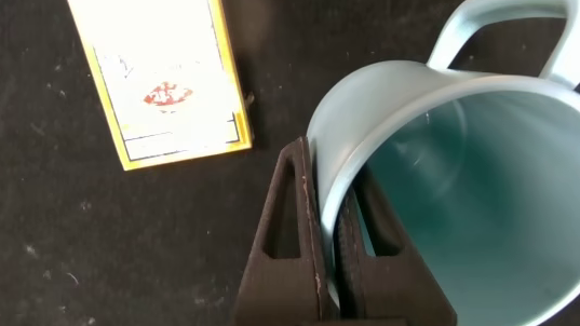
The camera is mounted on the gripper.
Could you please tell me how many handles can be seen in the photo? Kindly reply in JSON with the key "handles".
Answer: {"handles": 1}
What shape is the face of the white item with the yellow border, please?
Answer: Rectangular
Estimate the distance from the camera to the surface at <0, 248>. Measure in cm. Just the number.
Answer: 18.6
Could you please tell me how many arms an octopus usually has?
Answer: An octopus usually has eight arms.
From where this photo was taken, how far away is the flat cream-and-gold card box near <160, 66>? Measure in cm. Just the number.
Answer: 14.2
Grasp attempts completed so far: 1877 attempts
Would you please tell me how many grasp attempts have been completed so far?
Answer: 1877 attempts
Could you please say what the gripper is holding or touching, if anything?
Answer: The gripper has its fingers on either side of the rim of a pale teal mug.
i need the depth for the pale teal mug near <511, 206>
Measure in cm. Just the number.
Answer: 12.4
